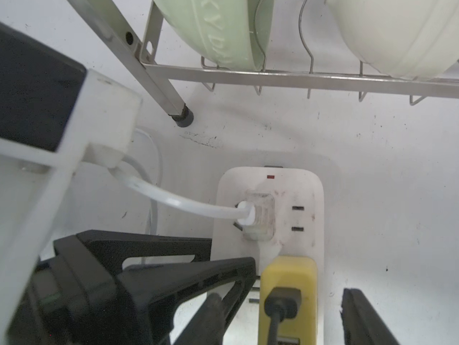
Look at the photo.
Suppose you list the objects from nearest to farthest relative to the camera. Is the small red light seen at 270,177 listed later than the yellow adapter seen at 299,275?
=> yes
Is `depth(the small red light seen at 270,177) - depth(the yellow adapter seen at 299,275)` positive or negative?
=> positive
